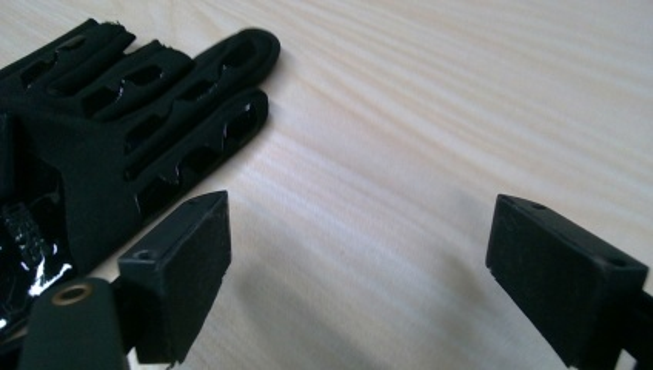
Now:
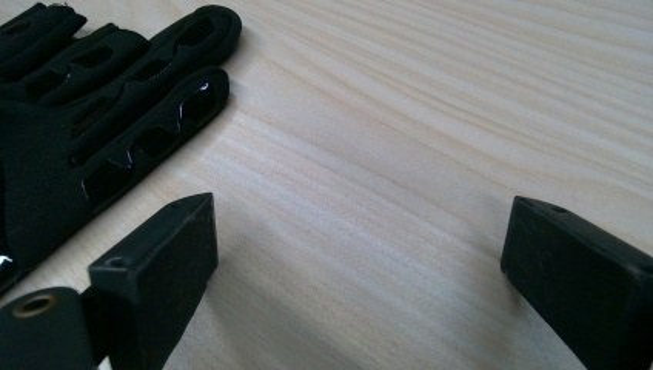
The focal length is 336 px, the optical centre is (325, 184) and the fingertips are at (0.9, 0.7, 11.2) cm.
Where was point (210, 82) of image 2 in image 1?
[252, 103]
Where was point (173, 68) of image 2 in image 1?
[218, 89]
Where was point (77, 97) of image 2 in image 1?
[128, 113]
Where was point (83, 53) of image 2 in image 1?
[134, 70]
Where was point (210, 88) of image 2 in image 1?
[252, 109]
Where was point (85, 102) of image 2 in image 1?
[136, 118]
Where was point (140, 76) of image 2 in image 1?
[188, 95]
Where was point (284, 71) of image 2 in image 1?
[318, 94]
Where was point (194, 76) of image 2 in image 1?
[239, 97]
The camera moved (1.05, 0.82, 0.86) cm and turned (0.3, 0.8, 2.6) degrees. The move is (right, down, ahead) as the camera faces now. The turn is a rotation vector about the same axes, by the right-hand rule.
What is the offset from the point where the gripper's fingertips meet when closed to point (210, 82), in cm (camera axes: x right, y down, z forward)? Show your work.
Match in image 1: (252, 103)
Lens distortion: small
Without the rotation = (252, 103) rotated by (-0.3, -0.8, -2.6) degrees = (244, 108)
Shift in x = 244 - 210 = 34 px
Pixels from centre = 244 - 325 = -81 px
Depth = (focal length * move right - pixels from centre * move ahead) / shift = (336 * 1.05 - (-81) * 0.86) / 34 = (352.8 - (-69.66)) / 34 = 422.46 / 34 = 12.4 cm
Right of the camera = (x - centre x) * depth / focal length = (210 - 325) * 12.4 / 336 = -4.2 cm
Down from the camera = (y - centre y) * depth / focal length = (82 - 184) * 12.4 / 336 = -3.8 cm
Offset = (right, down, depth) - fingertips = (-4.2, -3.8, 12.4) - (0.9, 0.7, 11.2) = (-5.1, -4.5, 1.2) cm
Between the fingers? no
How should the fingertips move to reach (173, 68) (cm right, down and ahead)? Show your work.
Match in image 1: (218, 89)
Lens distortion: small
Without the rotation = (218, 89) rotated by (-0.3, -0.8, -2.6) degrees = (209, 96)
Shift in x = 209 - 173 = 36 px
Pixels from centre = 209 - 325 = -116 px
Depth = (focal length * move right - pixels from centre * move ahead) / shift = (336 * 1.05 - (-116) * 0.86) / 36 = (352.8 - (-99.76)) / 36 = 452.56 / 36 = 12.6 cm
Right of the camera = (x - centre x) * depth / focal length = (173 - 325) * 12.6 / 336 = -5.7 cm
Down from the camera = (y - centre y) * depth / focal length = (68 - 184) * 12.6 / 336 = -4.3 cm
Offset = (right, down, depth) - fingertips = (-5.7, -4.3, 12.6) - (0.9, 0.7, 11.2) = (-6.6, -5.0, 1.4) cm
Between the fingers? no
